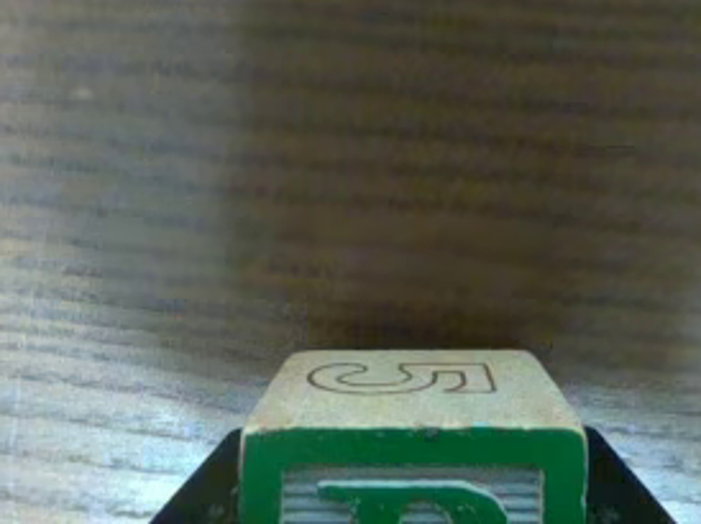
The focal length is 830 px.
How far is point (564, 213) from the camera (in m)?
0.104
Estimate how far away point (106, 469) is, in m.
0.114
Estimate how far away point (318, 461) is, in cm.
7.4
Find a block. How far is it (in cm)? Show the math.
Pixel: (415, 451)
Opposite edges: (241, 498), (584, 498)
Apparent span = 584 − 241 = 343 px
Physical span ≈ 3.1 cm
Distance from the camera = focal length × physical span / apparent span = 830 × 3.1 / 343 = 7.5 cm
